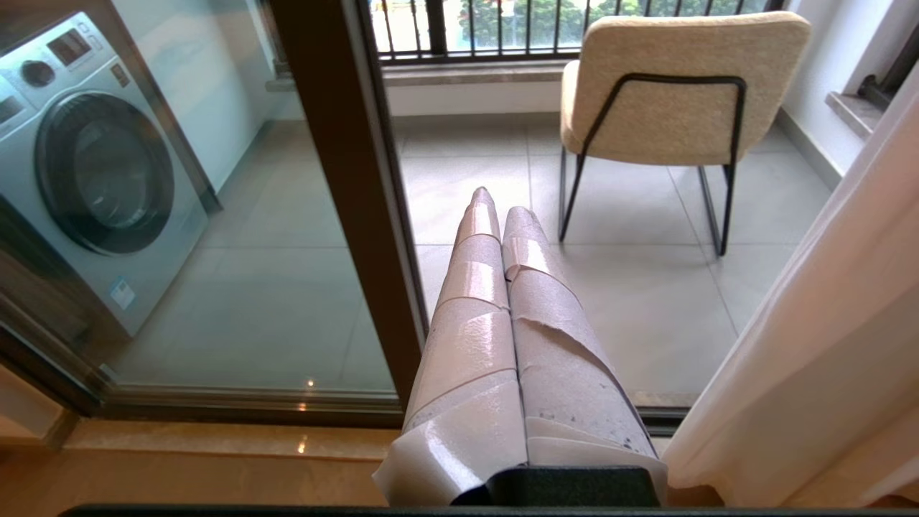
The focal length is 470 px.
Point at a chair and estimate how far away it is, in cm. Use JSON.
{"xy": [683, 87], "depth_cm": 121.3}
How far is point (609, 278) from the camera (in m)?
1.602
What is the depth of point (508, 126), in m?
2.268
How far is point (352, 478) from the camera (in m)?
1.155
